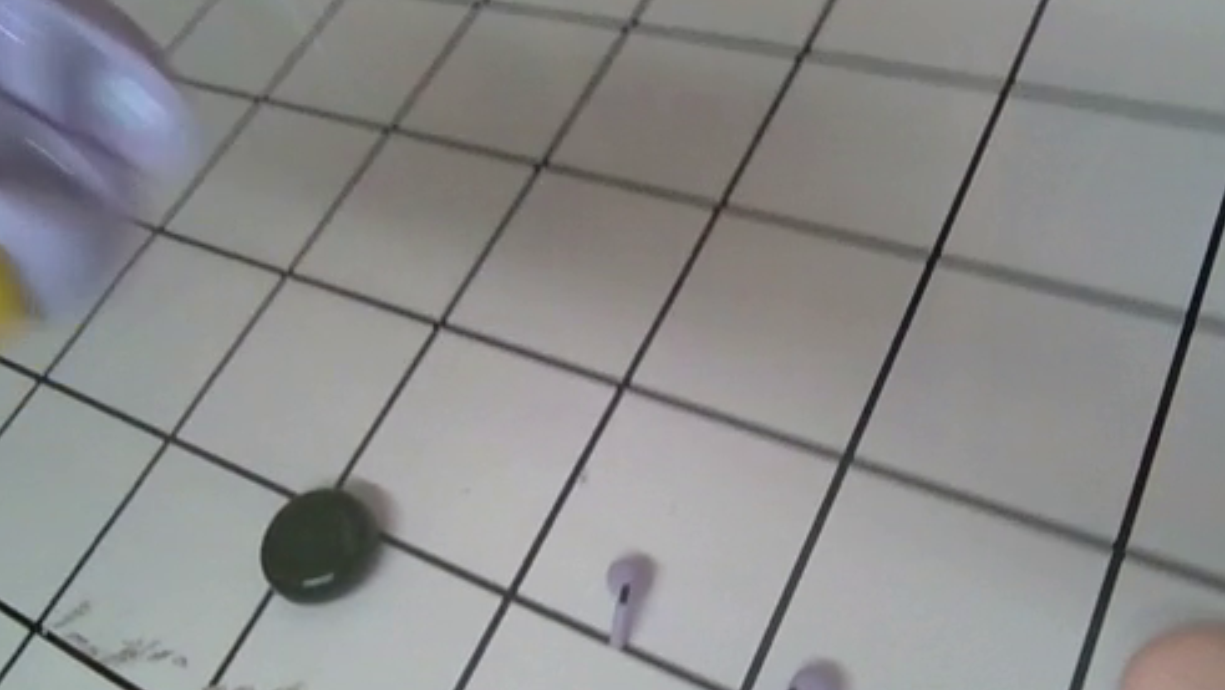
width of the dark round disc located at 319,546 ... 4.9 cm
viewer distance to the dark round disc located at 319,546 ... 39.8 cm
